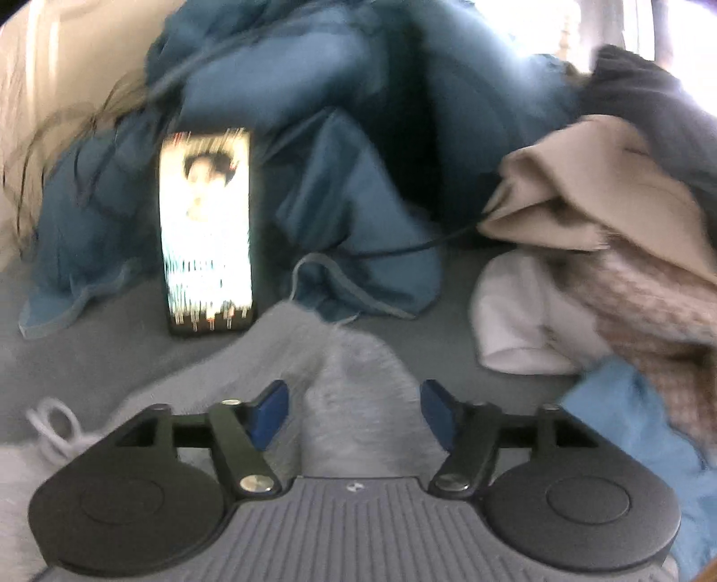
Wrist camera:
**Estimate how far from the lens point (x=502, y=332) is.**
228 millimeters

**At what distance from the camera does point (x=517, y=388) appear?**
207 millimeters

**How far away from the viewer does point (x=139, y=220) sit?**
286 millimeters

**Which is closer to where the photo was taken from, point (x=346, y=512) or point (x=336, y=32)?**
point (x=346, y=512)

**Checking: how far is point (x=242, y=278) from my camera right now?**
244 millimeters

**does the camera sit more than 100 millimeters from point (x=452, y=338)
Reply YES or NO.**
YES

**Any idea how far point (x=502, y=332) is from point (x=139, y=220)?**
353 millimeters

